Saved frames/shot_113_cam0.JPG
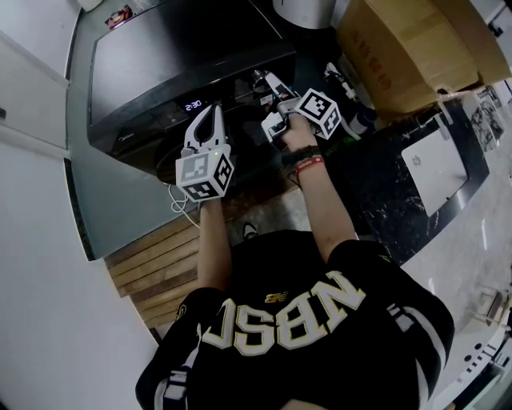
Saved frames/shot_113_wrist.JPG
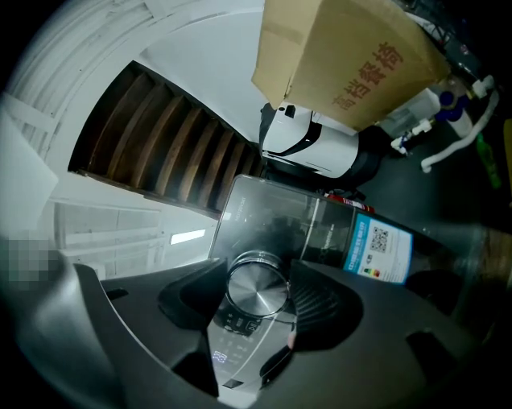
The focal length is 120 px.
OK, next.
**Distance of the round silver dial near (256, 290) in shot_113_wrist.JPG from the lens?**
0.088 metres

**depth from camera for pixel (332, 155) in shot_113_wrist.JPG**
0.822 metres

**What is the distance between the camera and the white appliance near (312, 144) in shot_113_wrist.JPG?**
0.823 metres

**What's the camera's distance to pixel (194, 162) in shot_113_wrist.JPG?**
1.332 metres

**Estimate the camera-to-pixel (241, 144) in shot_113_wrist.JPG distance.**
1.784 metres

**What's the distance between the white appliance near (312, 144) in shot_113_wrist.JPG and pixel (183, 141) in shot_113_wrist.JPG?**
1.304 metres

